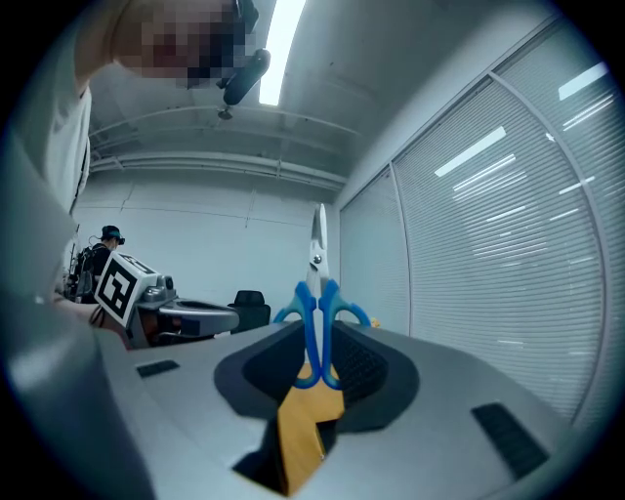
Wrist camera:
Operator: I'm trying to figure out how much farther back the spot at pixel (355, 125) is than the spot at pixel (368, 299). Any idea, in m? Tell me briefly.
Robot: 0.44 m.
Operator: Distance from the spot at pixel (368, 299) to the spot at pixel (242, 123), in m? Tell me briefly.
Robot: About 2.90 m.
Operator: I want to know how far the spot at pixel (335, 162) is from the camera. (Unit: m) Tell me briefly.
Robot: It's roughly 2.41 m from the lens.
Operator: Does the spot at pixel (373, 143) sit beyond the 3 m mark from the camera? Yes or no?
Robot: no
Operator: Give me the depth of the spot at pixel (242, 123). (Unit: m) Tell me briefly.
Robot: Around 1.70 m.
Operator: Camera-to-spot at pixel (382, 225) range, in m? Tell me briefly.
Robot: The spot at pixel (382, 225) sits about 1.29 m away.
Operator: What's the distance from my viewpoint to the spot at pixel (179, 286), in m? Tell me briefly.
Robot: It's 1.54 m away.
